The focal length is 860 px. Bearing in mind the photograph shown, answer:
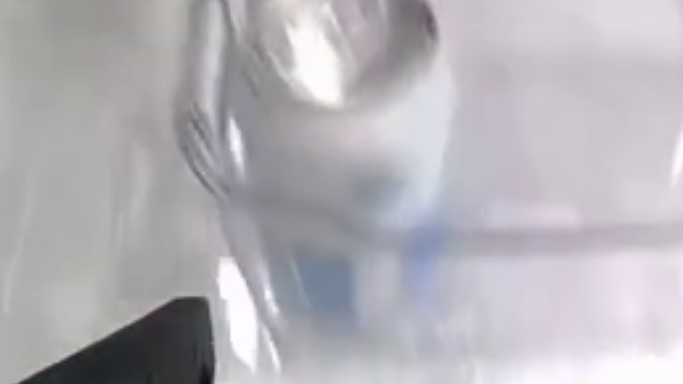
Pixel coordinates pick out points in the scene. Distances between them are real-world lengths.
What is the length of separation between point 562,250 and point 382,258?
9.3cm

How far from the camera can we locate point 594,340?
32.6 centimetres

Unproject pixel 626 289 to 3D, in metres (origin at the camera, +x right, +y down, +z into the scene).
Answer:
(0.116, 0.040, 0.340)

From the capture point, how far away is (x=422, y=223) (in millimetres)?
297

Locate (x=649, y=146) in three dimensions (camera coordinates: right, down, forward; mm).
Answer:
(143, -21, 384)

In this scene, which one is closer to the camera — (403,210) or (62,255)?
(403,210)

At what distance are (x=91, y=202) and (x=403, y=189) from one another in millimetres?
158

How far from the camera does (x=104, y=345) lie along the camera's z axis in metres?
0.09

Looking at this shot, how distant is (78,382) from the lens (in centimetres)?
8.2

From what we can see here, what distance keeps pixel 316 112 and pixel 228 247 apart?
12.9cm

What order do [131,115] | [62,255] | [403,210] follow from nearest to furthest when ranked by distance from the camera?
[403,210] < [62,255] < [131,115]

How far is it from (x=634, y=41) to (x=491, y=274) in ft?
0.54

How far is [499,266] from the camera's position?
347 mm

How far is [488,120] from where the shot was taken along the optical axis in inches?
15.57

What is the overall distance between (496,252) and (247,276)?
3.99 inches

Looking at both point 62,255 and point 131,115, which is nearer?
point 62,255

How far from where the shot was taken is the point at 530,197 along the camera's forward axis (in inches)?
14.50

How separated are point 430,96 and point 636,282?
0.478 ft

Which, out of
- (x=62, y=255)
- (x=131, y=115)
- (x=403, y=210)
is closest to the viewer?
(x=403, y=210)

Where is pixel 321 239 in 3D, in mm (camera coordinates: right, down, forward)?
(-6, 16, 285)

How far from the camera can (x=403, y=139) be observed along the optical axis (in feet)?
0.83

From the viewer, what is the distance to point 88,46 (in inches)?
16.78
